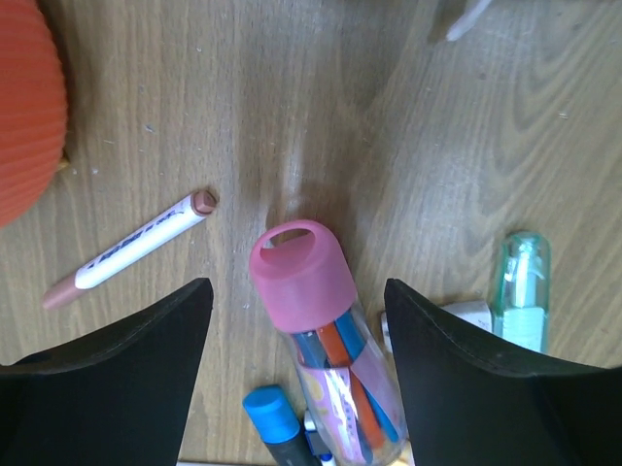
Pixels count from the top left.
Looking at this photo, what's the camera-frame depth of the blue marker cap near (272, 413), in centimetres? roughly 22.7 centimetres
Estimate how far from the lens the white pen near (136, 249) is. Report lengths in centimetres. roughly 19.2 centimetres
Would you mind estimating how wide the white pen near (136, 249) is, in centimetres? roughly 1.3 centimetres
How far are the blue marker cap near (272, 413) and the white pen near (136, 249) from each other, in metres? roughly 0.124 metres
